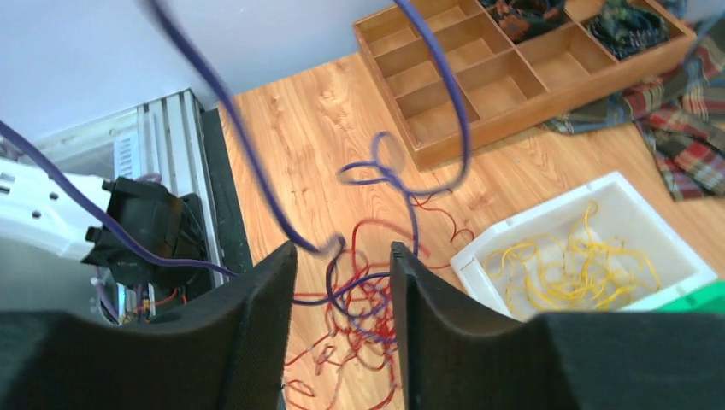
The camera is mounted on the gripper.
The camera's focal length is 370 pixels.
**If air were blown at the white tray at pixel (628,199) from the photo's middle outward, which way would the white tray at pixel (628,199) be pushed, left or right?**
right

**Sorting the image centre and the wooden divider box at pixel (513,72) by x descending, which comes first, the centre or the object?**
the object

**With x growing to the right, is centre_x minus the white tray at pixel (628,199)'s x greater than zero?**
no

